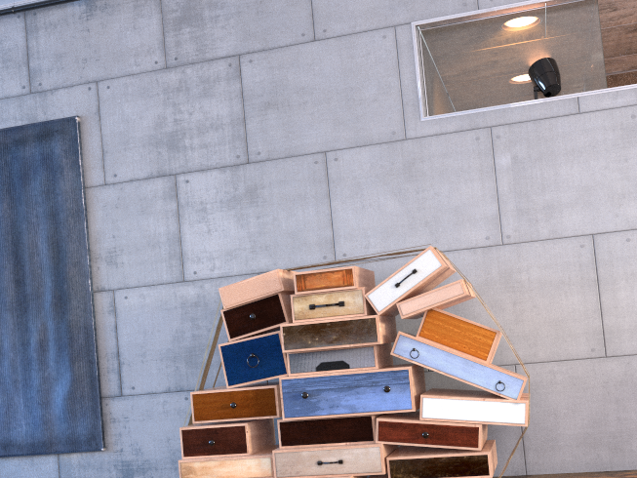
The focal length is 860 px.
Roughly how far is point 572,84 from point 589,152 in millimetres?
448

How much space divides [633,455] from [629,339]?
2.10ft

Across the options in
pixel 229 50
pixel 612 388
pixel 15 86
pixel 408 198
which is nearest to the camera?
pixel 612 388

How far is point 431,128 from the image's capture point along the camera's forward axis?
5201mm

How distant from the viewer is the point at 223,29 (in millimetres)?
5606

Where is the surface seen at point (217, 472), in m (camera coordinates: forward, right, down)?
(4.58, -0.55, 1.26)

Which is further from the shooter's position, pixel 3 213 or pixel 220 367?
pixel 3 213

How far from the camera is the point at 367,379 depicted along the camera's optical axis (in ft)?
14.5

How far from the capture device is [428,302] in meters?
4.33

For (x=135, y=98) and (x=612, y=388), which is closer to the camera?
(x=612, y=388)

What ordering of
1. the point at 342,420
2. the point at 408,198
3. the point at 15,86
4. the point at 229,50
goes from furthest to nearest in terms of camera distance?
the point at 15,86 → the point at 229,50 → the point at 408,198 → the point at 342,420

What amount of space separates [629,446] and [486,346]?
1153 millimetres

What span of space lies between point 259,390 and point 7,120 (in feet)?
9.12

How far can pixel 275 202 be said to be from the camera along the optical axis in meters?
5.41

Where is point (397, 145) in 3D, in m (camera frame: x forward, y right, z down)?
(5.25, 0.47, -0.56)

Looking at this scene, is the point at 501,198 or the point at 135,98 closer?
the point at 501,198

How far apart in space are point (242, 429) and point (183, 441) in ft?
1.15

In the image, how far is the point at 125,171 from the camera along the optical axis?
5696 millimetres

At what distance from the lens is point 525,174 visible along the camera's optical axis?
5.03 m

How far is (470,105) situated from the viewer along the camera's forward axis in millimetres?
5264

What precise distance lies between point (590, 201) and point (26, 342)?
3695 mm

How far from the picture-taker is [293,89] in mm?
5450

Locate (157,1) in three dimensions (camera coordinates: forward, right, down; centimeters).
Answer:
(574, -105, -154)
